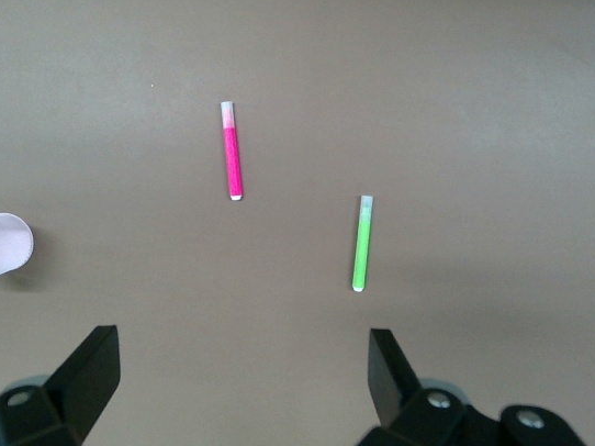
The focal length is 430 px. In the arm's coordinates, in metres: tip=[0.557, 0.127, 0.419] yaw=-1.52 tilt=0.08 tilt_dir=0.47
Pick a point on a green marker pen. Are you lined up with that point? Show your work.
Green marker pen: pixel (366, 203)
Going straight down, the gripper lands at: (277, 215)
Offset right in the image ≈ 0.121 m
Offset up in the image ≈ 0.015 m
Image right, in the arm's axes = (cos(yaw), sin(yaw)) = (cos(-1.52), sin(-1.52)) = (0.051, -0.999)
Image up, in the arm's axes = (-sin(yaw), cos(yaw)) = (0.999, 0.051)
Move = offset right · image right + offset up · image up = 0.121 · (0.051, -0.999) + 0.015 · (0.999, 0.051) = (0.021, -0.120) m
Target = tip + move = (0.557, 0.127) + (0.021, -0.120) = (0.578, 0.007) m
Distance to move = √(0.021² + (-0.120)²) = 0.122 m
Lined up (within 0.02 m)? 0.122 ≥ 0.02, so no
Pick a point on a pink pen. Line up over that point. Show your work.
Pink pen: pixel (226, 106)
Going straight down, the gripper lands at: (277, 215)
Offset right in the image ≈ -0.066 m
Offset up in the image ≈ 0.149 m
Image right, in the arm's axes = (cos(yaw), sin(yaw)) = (cos(-1.52), sin(-1.52)) = (0.051, -0.999)
Image up, in the arm's axes = (-sin(yaw), cos(yaw)) = (0.999, 0.051)
Move = offset right · image right + offset up · image up = -0.066 · (0.051, -0.999) + 0.149 · (0.999, 0.051) = (0.145, 0.074) m
Target = tip + move = (0.557, 0.127) + (0.145, 0.074) = (0.702, 0.201) m
Distance to move = √(0.145² + 0.074²) = 0.163 m
Lined up to begin with (within 0.02 m)? 0.163 ≥ 0.02, so no
